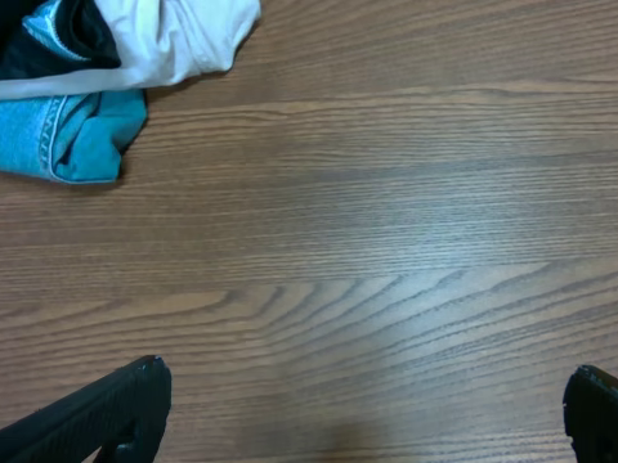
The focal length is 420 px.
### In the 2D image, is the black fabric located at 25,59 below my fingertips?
No.

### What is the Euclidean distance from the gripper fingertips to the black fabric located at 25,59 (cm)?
Estimated at 35.7 centimeters.

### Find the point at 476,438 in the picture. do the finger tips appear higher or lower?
In the picture, the finger tips appear higher than the point at 476,438.

